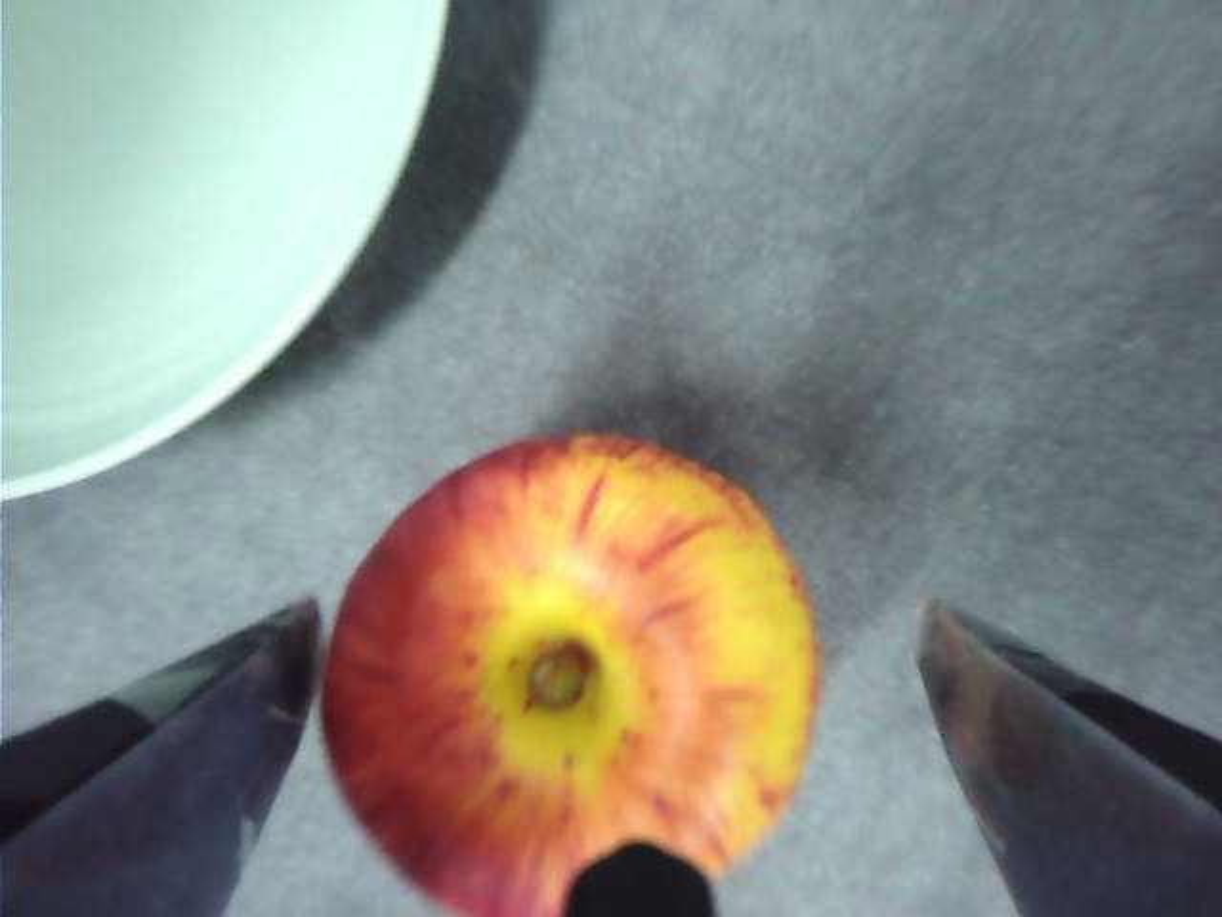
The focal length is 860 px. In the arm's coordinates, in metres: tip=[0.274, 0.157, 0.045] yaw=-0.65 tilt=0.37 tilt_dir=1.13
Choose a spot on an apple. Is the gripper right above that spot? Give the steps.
Apple: pixel (573, 667)
Spot straight below the gripper: (625, 622)
Offset right in the image ≈ -0.005 m
Offset up in the image ≈ -0.003 m
Image right, in the arm's axes = (cos(yaw), sin(yaw)) = (cos(-0.65), sin(-0.65)) = (0.796, -0.605)
Image up, in the arm's axes = (-sin(yaw), cos(yaw)) = (0.605, 0.796)
Move = offset right × image right + offset up × image up = -0.005 × (0.796, -0.605) + (-0.003) × (0.605, 0.796) = (-0.006, 0.001) m
New position = tip + move = (0.274, 0.157) + (-0.006, 0.001) = (0.268, 0.158) m
Length of the move = √((-0.006)² + 0.001²) = 0.006 m
Lined up (within 0.02 m)? 0.006 < 0.02, so yes
